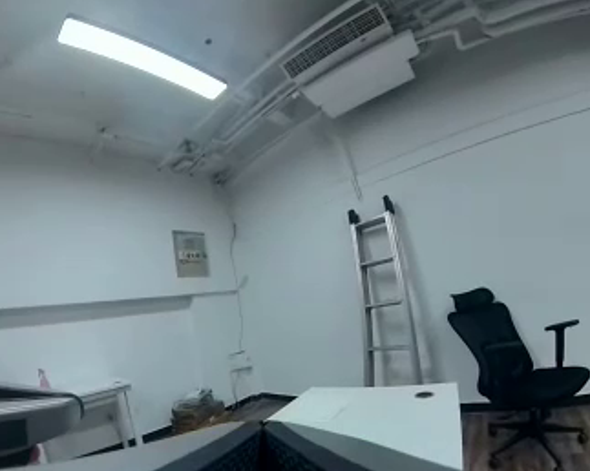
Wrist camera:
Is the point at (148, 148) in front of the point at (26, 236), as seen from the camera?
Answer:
No.
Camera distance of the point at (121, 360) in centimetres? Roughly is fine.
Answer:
Approx. 196 centimetres.
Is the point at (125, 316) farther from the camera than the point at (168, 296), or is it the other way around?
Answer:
The point at (168, 296).
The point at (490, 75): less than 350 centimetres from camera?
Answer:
Yes.
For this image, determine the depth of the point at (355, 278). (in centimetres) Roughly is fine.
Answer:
Approx. 239 centimetres.
